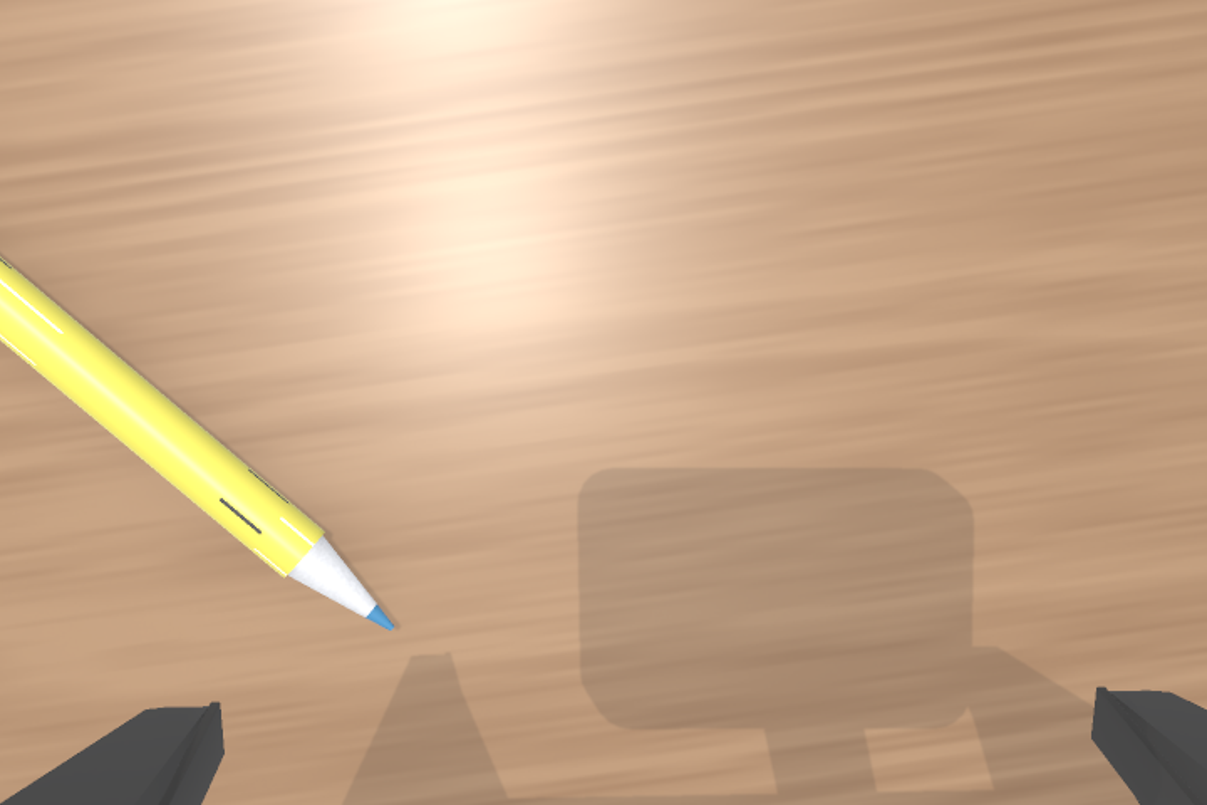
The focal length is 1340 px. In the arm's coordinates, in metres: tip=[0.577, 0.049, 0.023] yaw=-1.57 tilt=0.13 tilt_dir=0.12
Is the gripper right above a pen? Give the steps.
Pen: at (124, 403)
Going straight down, the gripper lands at: (621, 479)
Error right in the picture: about -0.086 m
Error up in the picture: about 0.016 m
Picture right, in the arm's axes = (cos(yaw), sin(yaw)) = (cos(-1.57), sin(-1.57)) = (0.001, -1.000)
Picture up, in the arm's axes = (-sin(yaw), cos(yaw)) = (1.000, 0.001)
Move = error right * picture right + error up * picture up = -0.086 * (0.001, -1.000) + 0.016 * (1.000, 0.001) = (0.016, 0.086) m
New position = tip + move = (0.577, 0.049) + (0.016, 0.086) = (0.593, 0.135) m
Distance to move = sqrt(0.016^2 + 0.086^2) = 0.087 m
Lined up (within 0.02 m)? 0.087 >= 0.02, so no
